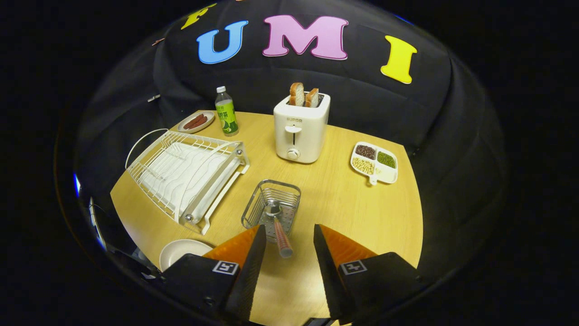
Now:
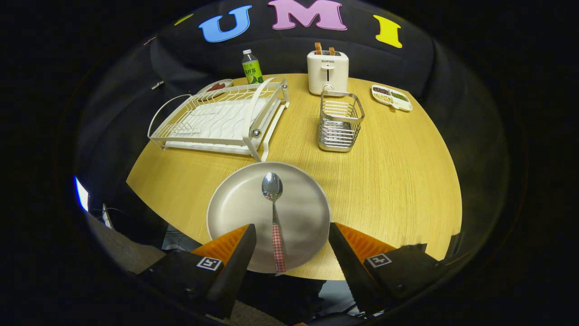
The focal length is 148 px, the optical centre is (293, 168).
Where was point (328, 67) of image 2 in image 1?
[293, 129]
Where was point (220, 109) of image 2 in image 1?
[187, 155]
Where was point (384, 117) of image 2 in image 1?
[351, 196]
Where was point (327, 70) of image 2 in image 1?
[292, 133]
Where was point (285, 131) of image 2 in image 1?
[228, 205]
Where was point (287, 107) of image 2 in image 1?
[243, 172]
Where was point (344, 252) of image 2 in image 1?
on the gripper
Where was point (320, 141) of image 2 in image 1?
hidden
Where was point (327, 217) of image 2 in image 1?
hidden
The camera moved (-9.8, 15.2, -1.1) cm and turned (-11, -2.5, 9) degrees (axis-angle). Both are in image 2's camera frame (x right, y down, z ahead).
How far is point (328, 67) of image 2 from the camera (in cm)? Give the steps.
In image 1: (293, 129)
Lens distortion: too large to triangulate
Estimated depth ≈ 29.3 cm
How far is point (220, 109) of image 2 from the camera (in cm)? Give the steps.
In image 1: (187, 155)
Lens distortion: too large to triangulate
Estimated depth ≈ 41.4 cm
